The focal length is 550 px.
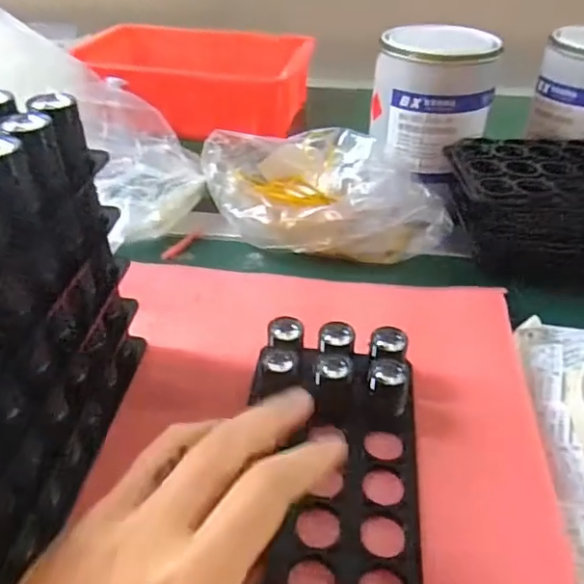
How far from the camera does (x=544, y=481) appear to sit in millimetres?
291

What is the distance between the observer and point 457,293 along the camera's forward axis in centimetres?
42.0

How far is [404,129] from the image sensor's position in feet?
1.579

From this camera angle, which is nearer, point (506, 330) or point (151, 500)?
point (151, 500)

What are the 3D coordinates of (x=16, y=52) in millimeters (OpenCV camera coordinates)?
(-263, -229, 525)

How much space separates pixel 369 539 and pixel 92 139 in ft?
1.296

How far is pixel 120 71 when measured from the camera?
67.5cm

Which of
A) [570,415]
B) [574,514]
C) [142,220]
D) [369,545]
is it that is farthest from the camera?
[142,220]

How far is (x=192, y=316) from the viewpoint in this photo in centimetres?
39.8

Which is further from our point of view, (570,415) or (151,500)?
(570,415)

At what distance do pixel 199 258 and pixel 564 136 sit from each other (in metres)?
0.350

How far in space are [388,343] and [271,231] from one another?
0.575 feet

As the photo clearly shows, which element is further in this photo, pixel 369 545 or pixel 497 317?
pixel 497 317

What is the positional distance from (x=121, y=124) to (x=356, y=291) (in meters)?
0.257

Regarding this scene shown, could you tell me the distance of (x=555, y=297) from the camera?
496 mm

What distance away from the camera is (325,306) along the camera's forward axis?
0.416 meters

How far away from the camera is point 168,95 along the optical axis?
66.9 cm

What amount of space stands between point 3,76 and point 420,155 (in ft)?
1.245

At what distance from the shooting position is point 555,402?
0.350 m

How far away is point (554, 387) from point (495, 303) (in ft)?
0.245

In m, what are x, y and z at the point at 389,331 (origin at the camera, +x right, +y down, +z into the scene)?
(0.061, 0.024, 0.340)

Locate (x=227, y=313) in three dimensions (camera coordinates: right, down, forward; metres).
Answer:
(-0.047, 0.016, 0.406)

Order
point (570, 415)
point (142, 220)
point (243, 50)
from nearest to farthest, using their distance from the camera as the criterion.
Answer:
point (570, 415)
point (142, 220)
point (243, 50)
